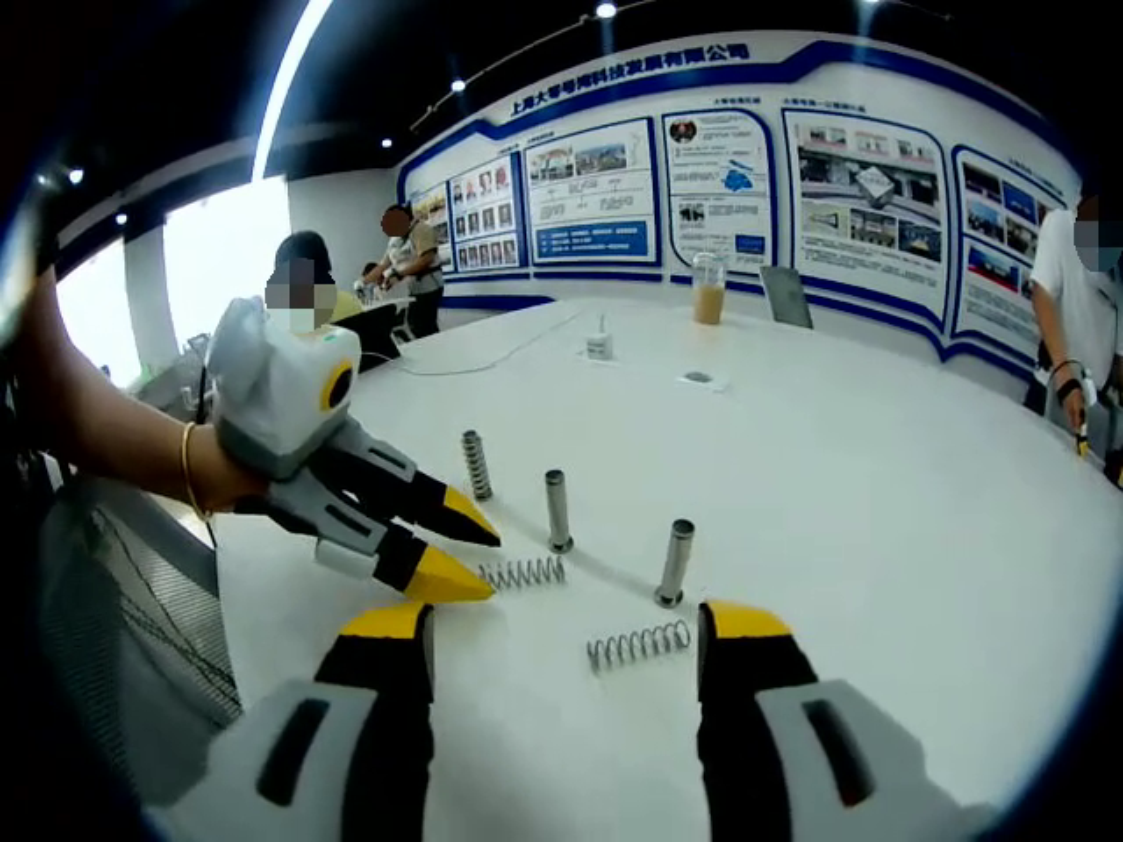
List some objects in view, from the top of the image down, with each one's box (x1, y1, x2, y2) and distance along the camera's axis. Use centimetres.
1. clear plastic bottle: [693, 253, 725, 325], 76.7 cm
2. gray mesh chair: [762, 267, 814, 330], 101.5 cm
3. small white bottle: [586, 314, 612, 361], 57.0 cm
4. metal spring: [461, 430, 493, 500], 26.6 cm
5. silver metal pin: [546, 468, 574, 554], 23.2 cm
6. silver metal pin: [654, 519, 695, 607], 18.7 cm
7. metal spring: [479, 556, 565, 591], 21.7 cm
8. metal spring: [586, 619, 691, 672], 16.5 cm

